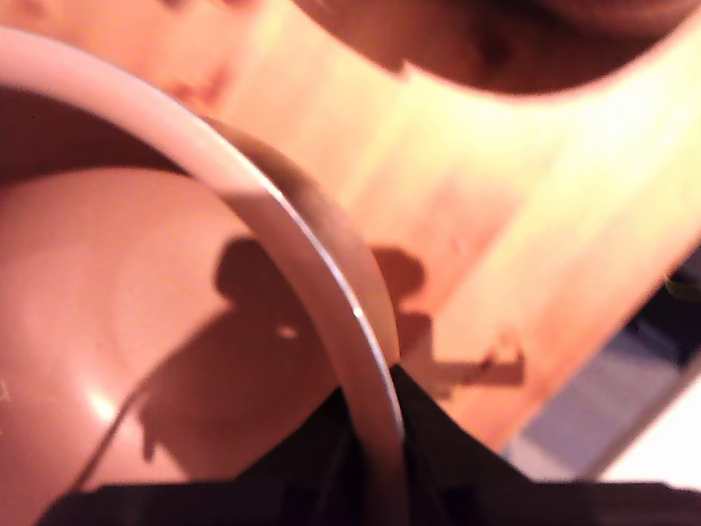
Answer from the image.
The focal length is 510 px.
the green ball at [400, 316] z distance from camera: Not in this picture.
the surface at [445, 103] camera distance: 31.1 centimetres.
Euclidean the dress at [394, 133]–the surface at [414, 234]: Not in view.
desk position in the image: [533, 219]
